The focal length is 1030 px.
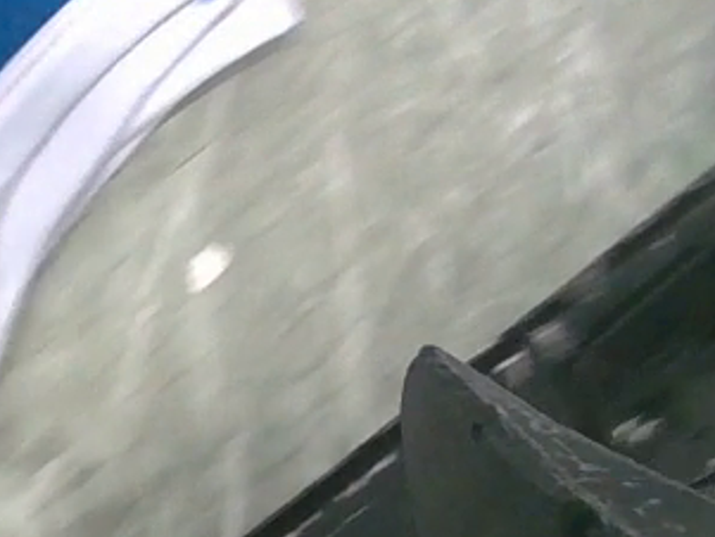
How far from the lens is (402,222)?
0.324m

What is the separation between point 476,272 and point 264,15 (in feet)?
0.363

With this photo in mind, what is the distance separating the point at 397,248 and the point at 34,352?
12.0 cm

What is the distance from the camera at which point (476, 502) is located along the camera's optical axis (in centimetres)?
11.6

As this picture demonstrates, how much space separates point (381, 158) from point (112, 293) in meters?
0.097

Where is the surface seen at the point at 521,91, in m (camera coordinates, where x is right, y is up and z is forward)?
(0.053, 0.059, 0.354)

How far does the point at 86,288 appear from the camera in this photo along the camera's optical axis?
0.261m

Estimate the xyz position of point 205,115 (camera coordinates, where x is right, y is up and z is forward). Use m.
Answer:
(-0.043, 0.043, 0.282)

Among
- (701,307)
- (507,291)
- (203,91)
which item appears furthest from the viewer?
(701,307)

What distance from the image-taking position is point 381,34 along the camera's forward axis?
12.53 inches

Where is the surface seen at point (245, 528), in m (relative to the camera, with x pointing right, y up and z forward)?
(-0.032, -0.074, 0.292)

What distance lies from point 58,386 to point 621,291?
0.209 m

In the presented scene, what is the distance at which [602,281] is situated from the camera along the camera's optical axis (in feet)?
1.235

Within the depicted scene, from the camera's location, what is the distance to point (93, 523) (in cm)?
26.4

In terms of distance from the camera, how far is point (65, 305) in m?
0.258

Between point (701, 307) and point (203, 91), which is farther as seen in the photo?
point (701, 307)

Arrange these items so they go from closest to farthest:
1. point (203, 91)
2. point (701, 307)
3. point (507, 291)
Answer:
point (203, 91)
point (507, 291)
point (701, 307)

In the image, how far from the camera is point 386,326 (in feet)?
1.052

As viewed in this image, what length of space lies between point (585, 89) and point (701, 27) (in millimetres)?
69

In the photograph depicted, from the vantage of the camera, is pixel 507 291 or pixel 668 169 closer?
pixel 507 291

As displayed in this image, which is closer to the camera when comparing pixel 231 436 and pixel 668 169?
pixel 231 436

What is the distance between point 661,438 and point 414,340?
11.1 cm

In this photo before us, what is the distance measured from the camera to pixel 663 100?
1.301 feet
